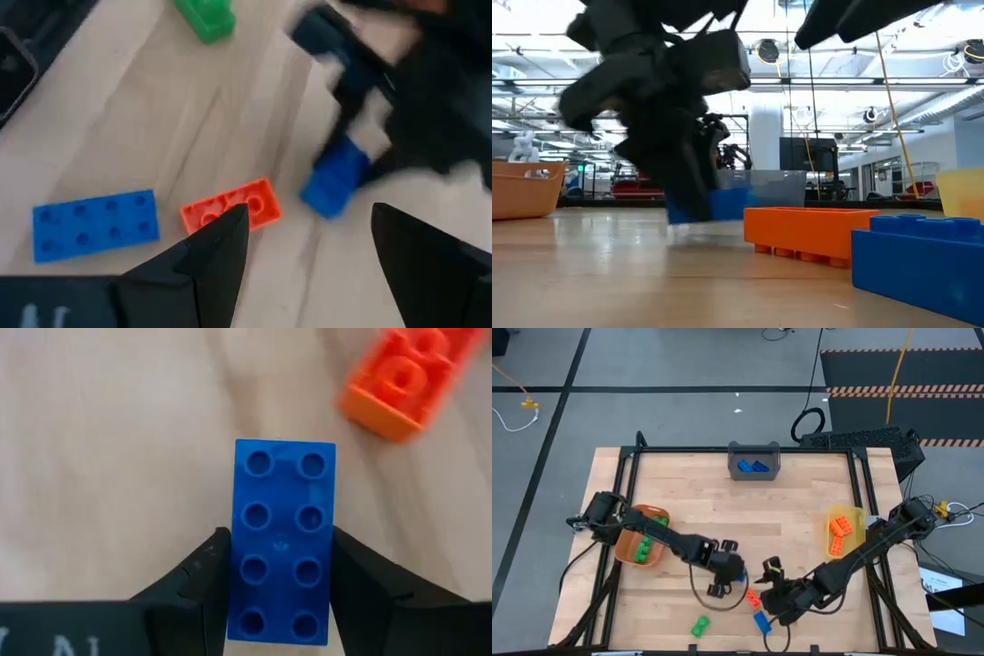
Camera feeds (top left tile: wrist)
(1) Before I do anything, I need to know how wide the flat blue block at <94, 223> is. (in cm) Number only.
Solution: 3.1
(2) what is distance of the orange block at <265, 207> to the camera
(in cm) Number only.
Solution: 21.1
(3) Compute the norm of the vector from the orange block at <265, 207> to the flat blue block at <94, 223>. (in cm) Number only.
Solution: 10.5
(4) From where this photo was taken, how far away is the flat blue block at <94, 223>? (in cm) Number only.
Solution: 17.1
